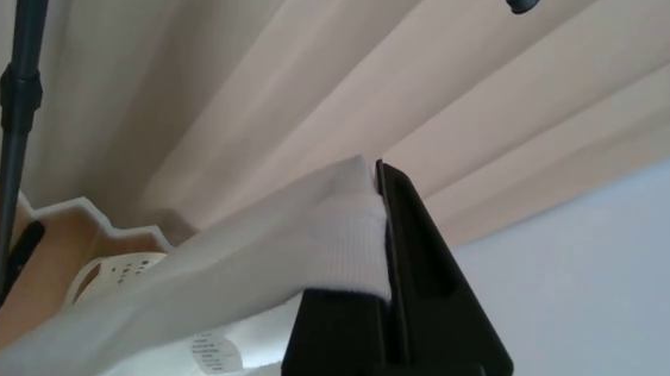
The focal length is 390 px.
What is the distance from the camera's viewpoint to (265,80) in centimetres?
69.7

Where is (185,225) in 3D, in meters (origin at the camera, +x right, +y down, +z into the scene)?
(-0.461, 0.115, 1.207)

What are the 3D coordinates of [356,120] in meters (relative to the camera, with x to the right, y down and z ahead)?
(0.042, -0.130, 0.756)

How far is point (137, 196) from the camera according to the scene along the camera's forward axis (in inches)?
43.02

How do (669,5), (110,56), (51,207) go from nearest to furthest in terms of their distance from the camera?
(669,5) < (110,56) < (51,207)

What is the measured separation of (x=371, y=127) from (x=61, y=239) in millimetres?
935

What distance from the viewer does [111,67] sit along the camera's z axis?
70.9cm

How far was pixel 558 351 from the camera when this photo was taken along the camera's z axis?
816 millimetres

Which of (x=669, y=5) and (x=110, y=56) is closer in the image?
(x=669, y=5)

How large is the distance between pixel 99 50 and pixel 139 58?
63mm

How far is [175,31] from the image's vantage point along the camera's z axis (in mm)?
645

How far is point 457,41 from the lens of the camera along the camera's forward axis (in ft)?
1.914

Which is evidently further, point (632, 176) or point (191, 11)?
point (632, 176)

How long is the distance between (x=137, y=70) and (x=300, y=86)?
30.7cm

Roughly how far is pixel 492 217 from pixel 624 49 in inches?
20.23

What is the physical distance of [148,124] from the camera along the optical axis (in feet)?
2.772

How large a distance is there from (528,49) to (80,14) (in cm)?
69.1

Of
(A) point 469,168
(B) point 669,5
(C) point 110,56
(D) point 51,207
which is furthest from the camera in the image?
(D) point 51,207

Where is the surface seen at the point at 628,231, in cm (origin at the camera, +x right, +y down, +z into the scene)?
(61.1, 9.0, 78.8)

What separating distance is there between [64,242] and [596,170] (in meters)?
1.357

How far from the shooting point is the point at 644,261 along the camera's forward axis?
2.460 ft

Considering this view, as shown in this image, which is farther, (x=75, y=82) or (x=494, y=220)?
(x=494, y=220)

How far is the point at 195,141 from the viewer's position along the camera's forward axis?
867 mm
